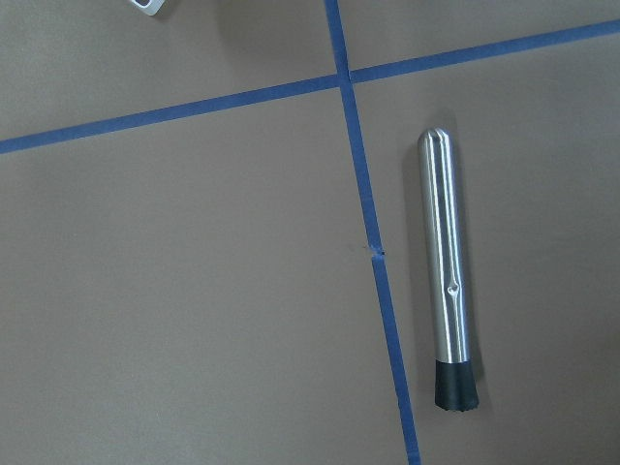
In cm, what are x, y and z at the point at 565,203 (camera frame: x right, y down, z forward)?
(19.6, -2.4, 34.6)

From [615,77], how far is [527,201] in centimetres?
11.4

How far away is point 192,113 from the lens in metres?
0.347

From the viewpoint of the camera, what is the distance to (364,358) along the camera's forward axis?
35.7cm

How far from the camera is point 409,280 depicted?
0.352 meters

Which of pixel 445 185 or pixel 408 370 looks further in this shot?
pixel 408 370

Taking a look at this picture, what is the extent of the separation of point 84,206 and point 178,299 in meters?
0.104

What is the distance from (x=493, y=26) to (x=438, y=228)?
6.21 inches

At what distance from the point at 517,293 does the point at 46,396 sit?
385 mm

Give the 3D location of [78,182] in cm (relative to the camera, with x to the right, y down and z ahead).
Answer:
(-18.1, -4.1, 35.2)

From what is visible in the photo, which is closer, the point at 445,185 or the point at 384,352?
the point at 445,185

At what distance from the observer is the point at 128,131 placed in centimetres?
34.9

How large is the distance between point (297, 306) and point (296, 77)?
6.96 inches

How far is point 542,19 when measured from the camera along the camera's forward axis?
13.28 inches

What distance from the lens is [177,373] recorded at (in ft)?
1.183

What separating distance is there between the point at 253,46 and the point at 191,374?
0.855 ft

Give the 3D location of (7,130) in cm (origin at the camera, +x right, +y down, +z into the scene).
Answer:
(-23.7, -8.2, 35.1)

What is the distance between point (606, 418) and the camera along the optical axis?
0.356 metres

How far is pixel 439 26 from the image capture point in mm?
339

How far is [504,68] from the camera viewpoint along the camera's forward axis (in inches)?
13.40
